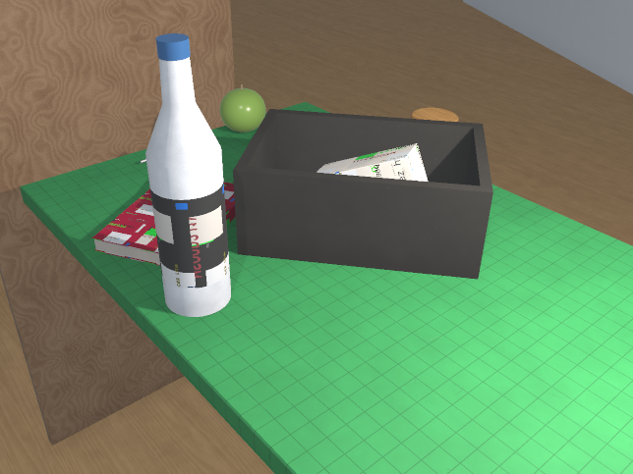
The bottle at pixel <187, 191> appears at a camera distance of 64 centimeters.
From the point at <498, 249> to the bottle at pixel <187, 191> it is 42 centimeters.
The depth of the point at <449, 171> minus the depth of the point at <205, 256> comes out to 24 centimeters.
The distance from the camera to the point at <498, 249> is 85 centimeters.
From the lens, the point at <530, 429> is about 60 centimeters away.
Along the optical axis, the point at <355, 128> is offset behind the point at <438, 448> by 33 centimeters.
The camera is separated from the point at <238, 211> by 80 centimeters.
